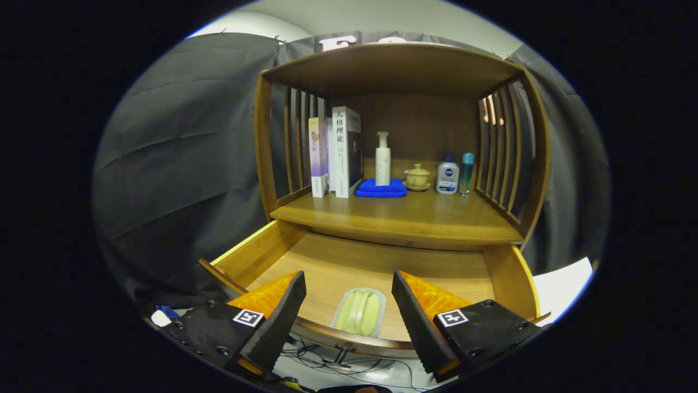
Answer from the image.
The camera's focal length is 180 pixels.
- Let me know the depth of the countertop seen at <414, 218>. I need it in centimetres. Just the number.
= 32.4
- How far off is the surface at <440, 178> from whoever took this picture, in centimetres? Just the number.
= 46.3
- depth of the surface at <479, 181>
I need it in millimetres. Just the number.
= 470
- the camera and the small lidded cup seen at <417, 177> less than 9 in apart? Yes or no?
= No
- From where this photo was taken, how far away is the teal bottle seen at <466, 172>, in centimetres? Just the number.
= 43.2
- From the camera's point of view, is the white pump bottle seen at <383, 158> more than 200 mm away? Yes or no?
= Yes
